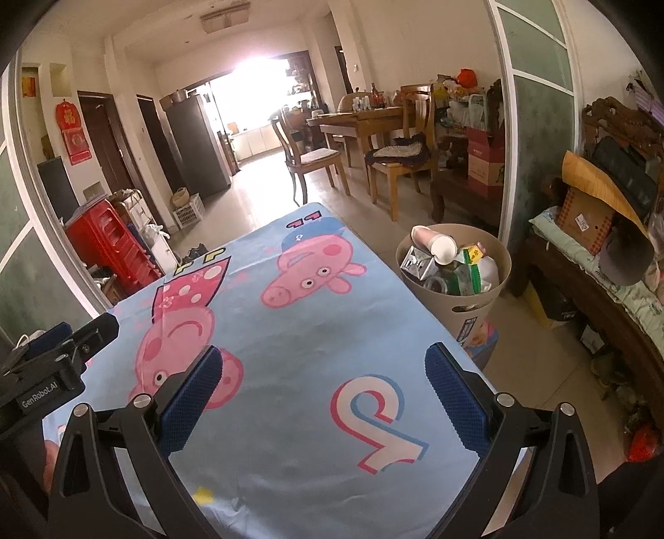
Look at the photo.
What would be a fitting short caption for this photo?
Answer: Gripper over a cartoon-pig tablecloth at home
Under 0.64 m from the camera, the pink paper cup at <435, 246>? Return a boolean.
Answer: true
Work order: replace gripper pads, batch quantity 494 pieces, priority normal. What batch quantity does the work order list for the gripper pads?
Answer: The work order lists 494 pieces.
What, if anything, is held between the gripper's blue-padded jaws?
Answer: Nothing; the jaws are open and empty.
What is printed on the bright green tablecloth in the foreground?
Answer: The tablecloth is light blue, with pink cartoon pigs and a number 2.
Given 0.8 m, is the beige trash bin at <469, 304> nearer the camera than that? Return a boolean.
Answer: true
